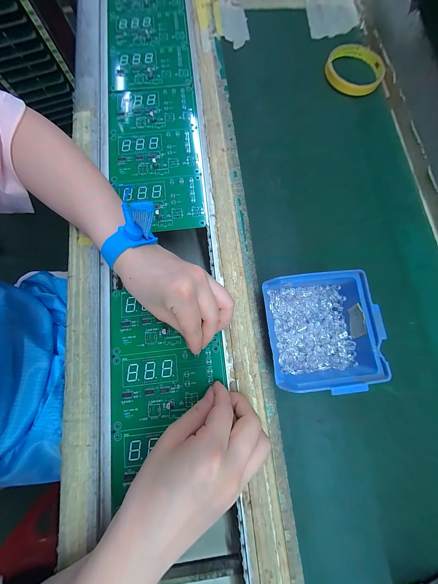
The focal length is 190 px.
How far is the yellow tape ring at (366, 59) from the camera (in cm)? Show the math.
Edge pixels: (324, 70), (385, 70)
True span ≈ 9.0 cm
Span in the image = 385 − 324 = 61 px
Depth = focal length × true span / span in the image = 190 × 9.0 / 61 = 28.0 cm
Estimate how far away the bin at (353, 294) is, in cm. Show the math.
Edge pixels: (268, 332), (386, 332)
True span ≈ 11.8 cm
Span in the image = 386 − 268 = 118 px
Depth = focal length × true span / span in the image = 190 × 11.8 / 118 = 19.0 cm
